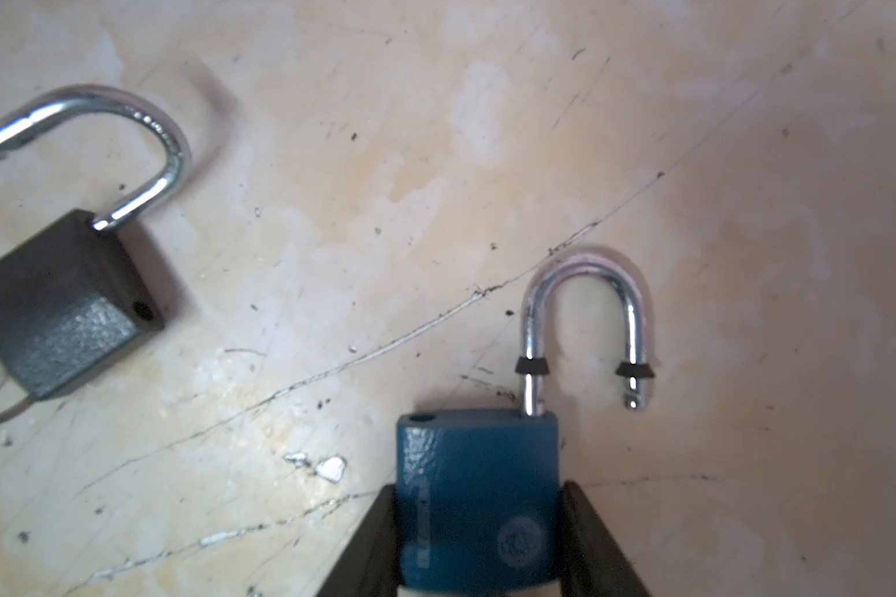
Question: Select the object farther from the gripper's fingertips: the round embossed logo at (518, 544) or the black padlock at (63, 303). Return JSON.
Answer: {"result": "black padlock"}

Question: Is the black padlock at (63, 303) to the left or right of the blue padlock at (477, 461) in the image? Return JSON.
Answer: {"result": "left"}

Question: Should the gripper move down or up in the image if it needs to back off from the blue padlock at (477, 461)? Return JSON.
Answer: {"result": "down"}

